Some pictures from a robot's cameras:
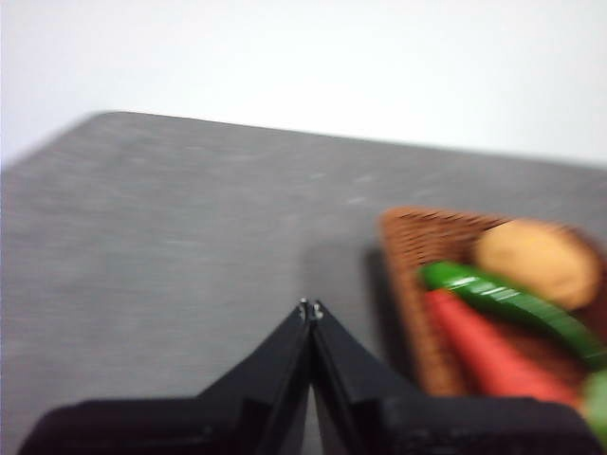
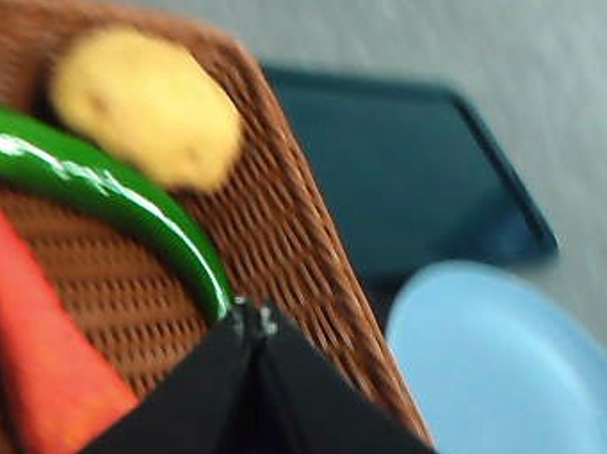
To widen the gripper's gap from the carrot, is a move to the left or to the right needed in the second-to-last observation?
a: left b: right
a
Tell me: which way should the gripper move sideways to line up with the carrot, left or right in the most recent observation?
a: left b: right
a
